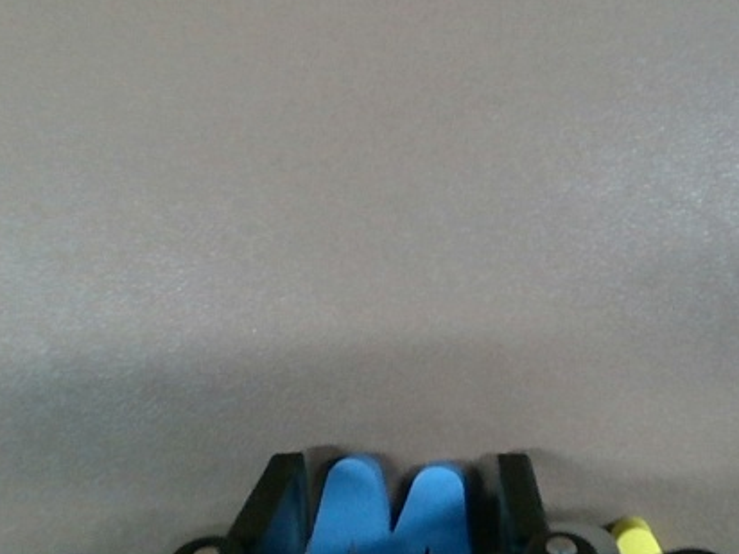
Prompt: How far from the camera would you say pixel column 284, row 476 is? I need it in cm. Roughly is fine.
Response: Depth: 15 cm.

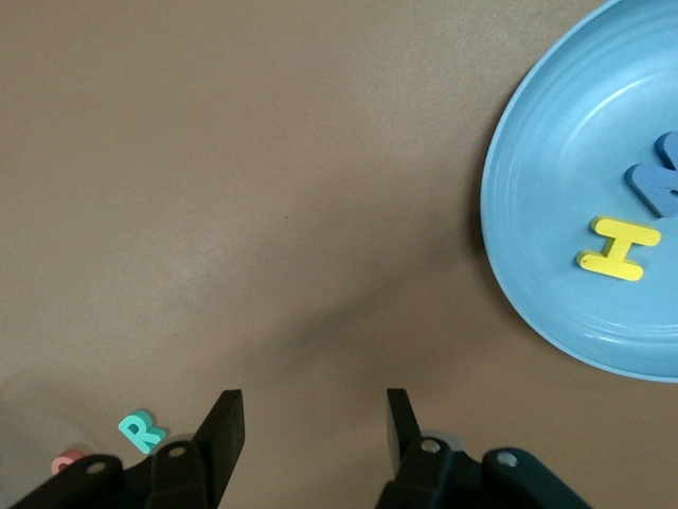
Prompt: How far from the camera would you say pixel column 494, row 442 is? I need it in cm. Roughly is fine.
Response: Depth: 27 cm.

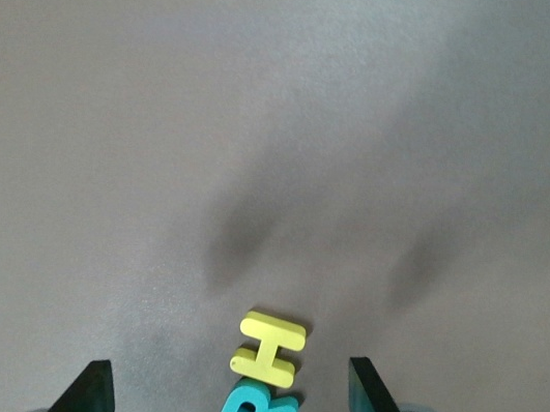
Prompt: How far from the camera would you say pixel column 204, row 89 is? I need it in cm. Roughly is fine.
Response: Depth: 18 cm.

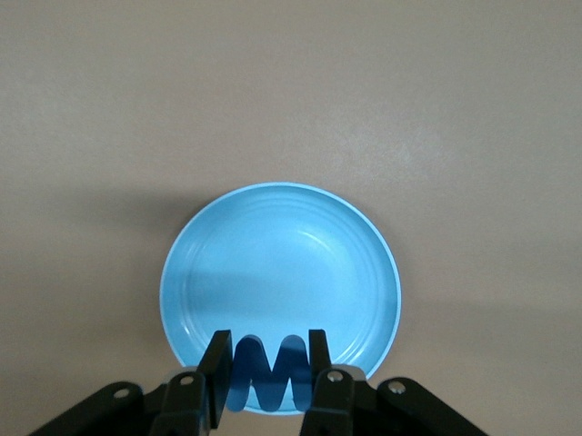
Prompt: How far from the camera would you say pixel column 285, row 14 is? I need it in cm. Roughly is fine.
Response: Depth: 29 cm.

